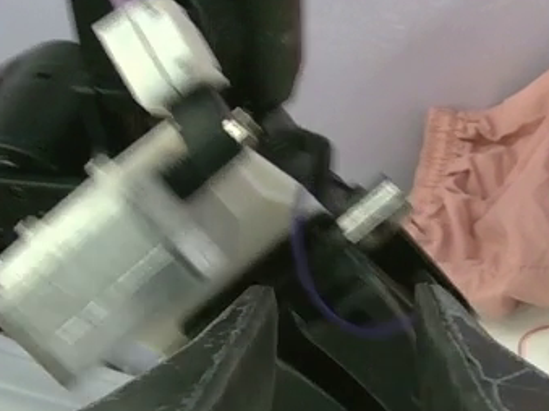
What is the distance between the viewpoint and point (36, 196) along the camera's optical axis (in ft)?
0.831

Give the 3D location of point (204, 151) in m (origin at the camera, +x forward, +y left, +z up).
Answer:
(0.136, 0.013, 0.010)

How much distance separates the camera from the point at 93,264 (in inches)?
5.26

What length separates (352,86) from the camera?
0.680 m

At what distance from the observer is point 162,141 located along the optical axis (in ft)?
0.451

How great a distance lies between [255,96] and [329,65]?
0.458 m

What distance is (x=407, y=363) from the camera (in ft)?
0.594

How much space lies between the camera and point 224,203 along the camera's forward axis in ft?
0.469

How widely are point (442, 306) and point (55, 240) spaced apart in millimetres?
72

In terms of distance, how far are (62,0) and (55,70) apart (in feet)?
1.235

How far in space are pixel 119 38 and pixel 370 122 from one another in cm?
57.6

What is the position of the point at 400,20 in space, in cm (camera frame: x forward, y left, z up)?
(64.5, -11.9, 17.3)

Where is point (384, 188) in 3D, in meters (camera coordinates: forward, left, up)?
(0.181, -0.029, 0.004)

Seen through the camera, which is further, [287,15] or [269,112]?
[269,112]

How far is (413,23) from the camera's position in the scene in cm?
64.7

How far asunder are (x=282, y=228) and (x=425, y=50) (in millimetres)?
538

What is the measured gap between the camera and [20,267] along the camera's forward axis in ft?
0.443

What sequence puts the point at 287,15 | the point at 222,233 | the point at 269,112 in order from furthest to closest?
the point at 269,112 → the point at 287,15 → the point at 222,233

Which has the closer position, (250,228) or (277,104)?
(250,228)

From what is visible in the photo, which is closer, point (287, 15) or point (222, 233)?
point (222, 233)

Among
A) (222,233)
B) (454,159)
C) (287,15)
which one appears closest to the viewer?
(222,233)

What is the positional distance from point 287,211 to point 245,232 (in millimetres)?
15

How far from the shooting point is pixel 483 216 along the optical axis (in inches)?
22.52
